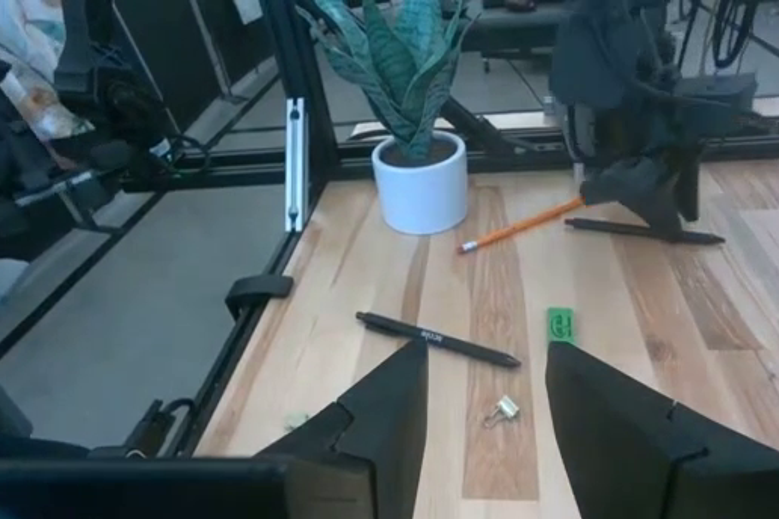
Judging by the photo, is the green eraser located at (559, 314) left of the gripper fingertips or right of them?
right
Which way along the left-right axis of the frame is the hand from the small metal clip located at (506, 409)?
left
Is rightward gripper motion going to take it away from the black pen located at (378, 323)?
yes
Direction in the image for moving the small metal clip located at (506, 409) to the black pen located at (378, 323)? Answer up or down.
up
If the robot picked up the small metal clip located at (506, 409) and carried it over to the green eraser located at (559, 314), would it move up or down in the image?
up
